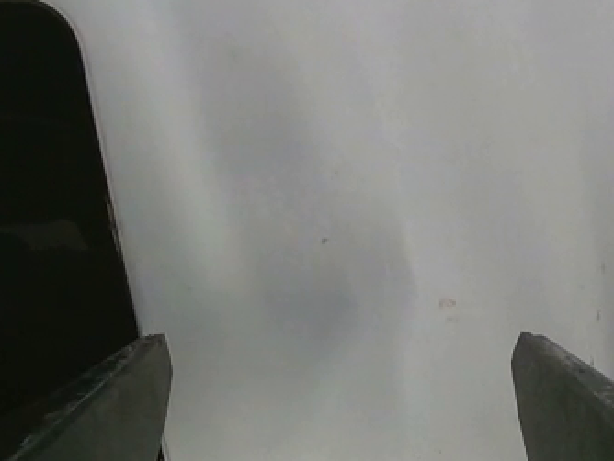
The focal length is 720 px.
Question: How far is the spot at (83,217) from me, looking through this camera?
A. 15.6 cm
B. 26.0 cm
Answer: A

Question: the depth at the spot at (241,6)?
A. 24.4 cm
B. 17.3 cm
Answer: B

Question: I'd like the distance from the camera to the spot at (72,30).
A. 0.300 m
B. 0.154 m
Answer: B

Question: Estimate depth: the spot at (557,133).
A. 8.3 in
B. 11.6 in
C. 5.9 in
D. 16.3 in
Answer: A

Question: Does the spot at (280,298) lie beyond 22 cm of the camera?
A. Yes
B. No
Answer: B

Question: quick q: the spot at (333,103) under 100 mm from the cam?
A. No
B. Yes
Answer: A

